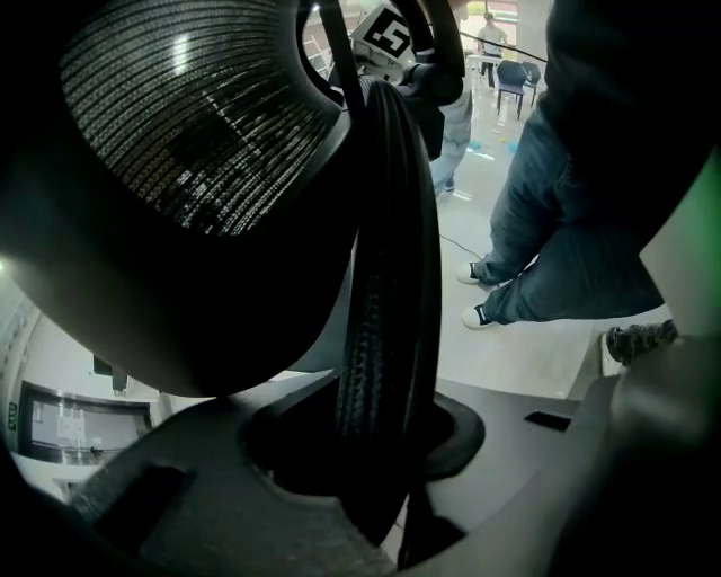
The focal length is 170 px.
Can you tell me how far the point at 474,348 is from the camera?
82.5cm

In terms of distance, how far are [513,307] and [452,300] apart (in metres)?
0.365

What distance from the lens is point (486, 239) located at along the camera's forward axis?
103.2 centimetres

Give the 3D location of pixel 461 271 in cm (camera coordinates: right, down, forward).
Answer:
(61.9, -9.0, 96.4)

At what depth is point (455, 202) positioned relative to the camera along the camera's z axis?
3.977 ft

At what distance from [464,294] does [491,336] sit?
292 millimetres

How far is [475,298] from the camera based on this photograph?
3.004ft

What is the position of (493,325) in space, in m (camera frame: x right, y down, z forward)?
(0.766, 0.229, 0.826)

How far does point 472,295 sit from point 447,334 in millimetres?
281

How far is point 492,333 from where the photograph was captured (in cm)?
81.5

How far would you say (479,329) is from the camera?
2.786 feet

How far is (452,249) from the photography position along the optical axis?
3.514 feet

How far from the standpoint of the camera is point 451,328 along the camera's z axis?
906 millimetres

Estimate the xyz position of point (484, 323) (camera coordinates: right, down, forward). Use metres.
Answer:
(0.703, 0.219, 0.833)

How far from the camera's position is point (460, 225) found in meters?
1.127
